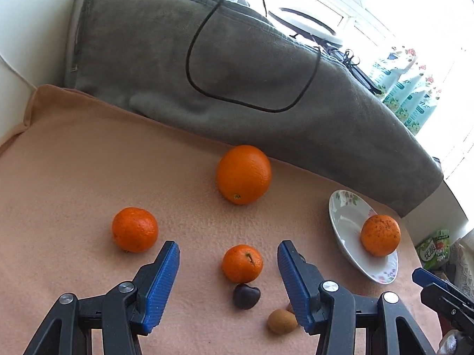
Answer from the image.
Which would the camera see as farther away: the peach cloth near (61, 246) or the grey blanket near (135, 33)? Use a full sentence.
Out of the peach cloth near (61, 246) and the grey blanket near (135, 33), the one further from the camera is the grey blanket.
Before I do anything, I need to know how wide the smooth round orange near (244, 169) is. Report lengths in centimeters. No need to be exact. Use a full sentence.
To fit around the smooth round orange near (244, 169), the fingers should spread 7 cm.
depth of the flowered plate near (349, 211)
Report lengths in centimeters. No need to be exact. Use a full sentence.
The flowered plate near (349, 211) is at a depth of 33 cm.
